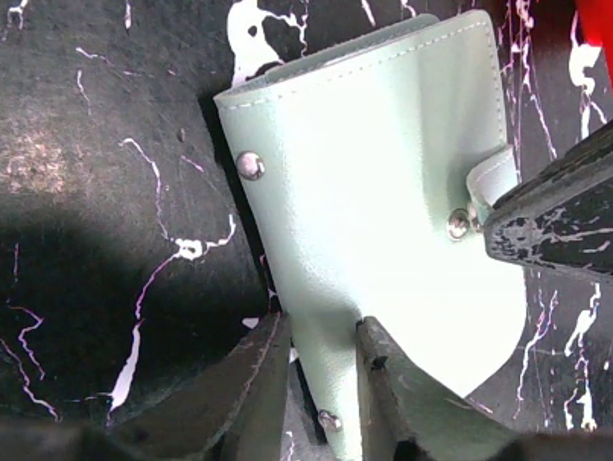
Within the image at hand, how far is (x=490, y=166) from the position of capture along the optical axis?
0.164 m

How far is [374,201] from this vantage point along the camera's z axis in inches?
5.69

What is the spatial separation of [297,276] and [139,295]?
1.42 inches

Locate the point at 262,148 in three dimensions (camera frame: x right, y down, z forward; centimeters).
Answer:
(-0.9, -1.8, 12.9)

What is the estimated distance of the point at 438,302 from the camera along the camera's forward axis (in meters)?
0.163

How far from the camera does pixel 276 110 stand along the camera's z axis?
0.415 feet

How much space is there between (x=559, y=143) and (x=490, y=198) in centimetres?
6.2

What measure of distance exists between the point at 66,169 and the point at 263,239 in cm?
4.5

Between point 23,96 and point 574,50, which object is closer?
point 23,96

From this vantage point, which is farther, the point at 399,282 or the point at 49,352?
the point at 399,282

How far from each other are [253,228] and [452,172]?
0.055 meters

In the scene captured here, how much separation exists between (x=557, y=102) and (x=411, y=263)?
0.094 metres

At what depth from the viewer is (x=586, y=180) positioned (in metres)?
0.118

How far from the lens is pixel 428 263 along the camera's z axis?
0.158 meters

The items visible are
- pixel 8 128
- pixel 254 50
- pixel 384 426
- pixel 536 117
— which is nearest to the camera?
pixel 384 426

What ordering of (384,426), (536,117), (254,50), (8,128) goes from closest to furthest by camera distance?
1. (384,426)
2. (8,128)
3. (254,50)
4. (536,117)

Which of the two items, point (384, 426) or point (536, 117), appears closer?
point (384, 426)

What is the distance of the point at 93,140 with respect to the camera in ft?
0.405

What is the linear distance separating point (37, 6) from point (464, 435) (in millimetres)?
107

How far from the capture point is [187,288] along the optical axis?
0.138 metres

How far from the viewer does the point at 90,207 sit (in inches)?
4.91

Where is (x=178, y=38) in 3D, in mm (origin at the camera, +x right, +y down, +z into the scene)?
(-28, -41, 131)

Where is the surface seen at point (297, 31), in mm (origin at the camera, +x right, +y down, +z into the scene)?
(-2, -48, 146)
